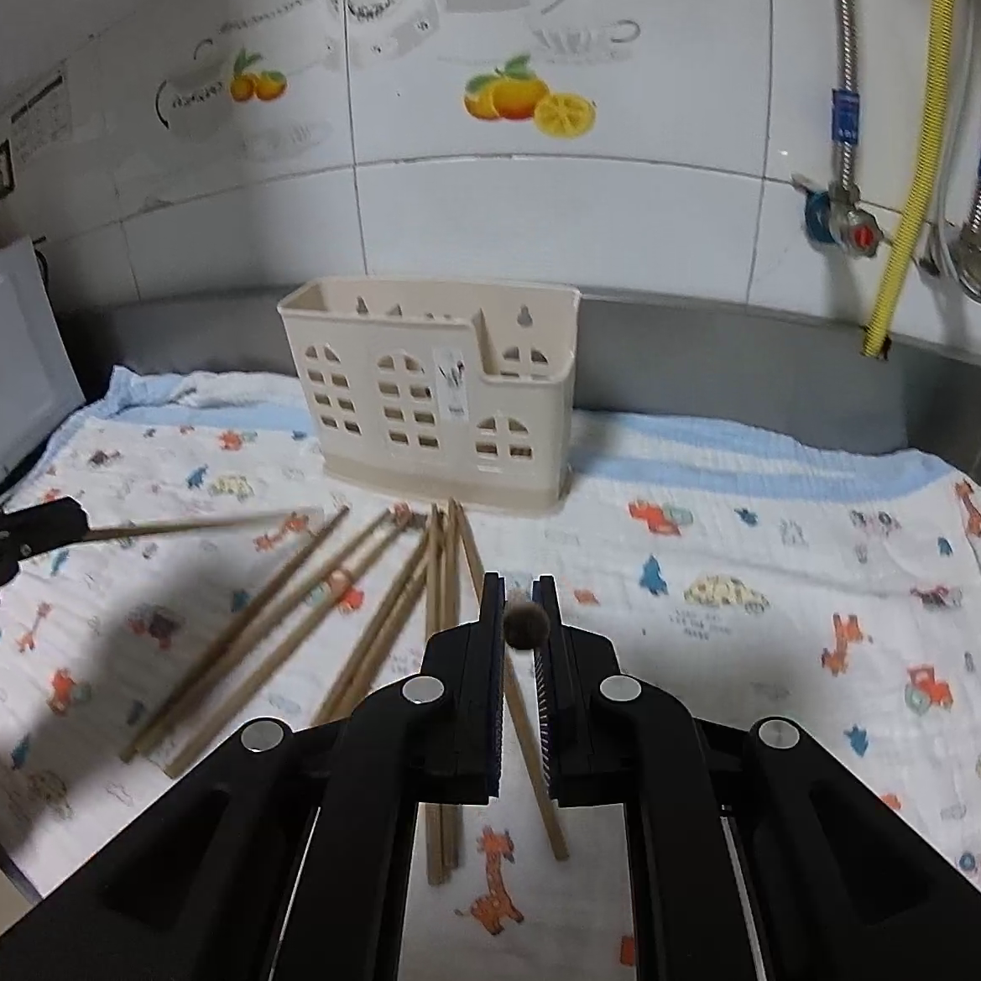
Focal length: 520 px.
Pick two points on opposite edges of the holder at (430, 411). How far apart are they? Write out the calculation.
Actual size ≈ 15.3 cm
Opposite edges: (417, 496), (431, 280)
Size in pixels = √((431 − 417)² + (496 − 280)²) = 216 px
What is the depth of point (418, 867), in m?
0.176
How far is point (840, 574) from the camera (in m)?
0.296
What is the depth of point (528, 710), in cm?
24.3
